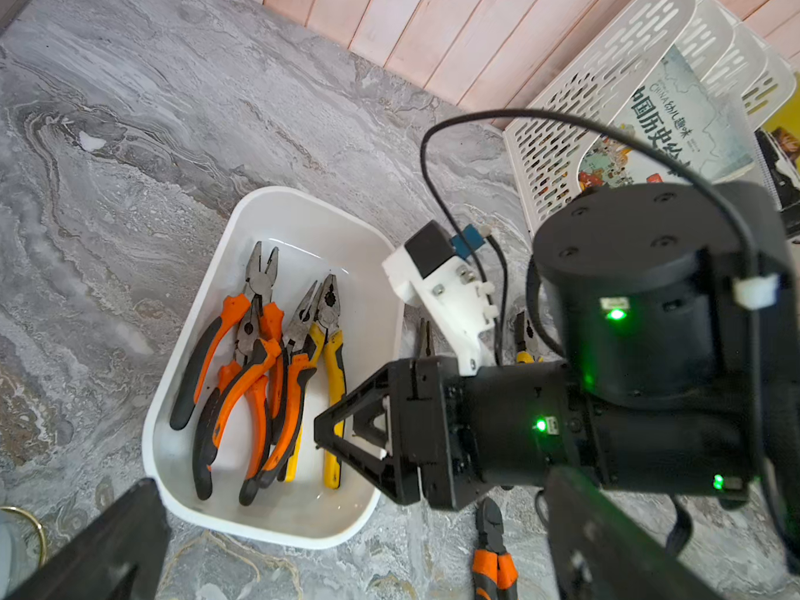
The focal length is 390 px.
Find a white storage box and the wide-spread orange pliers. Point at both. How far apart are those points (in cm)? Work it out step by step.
White storage box: at (297, 513), depth ≈ 29.7 cm
Wide-spread orange pliers: at (258, 280), depth ≈ 35.0 cm
Difference in the image plane ≈ 16.9 cm
Depth difference = 35.0 − 29.7 = 5.3 cm
Straight-line distance = √(difference in the image plane² + depth difference²) = √(16.9² + 5.3²) = 17.7 cm
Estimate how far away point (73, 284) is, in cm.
30.4
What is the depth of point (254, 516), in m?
0.284
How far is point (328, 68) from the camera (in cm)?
54.2
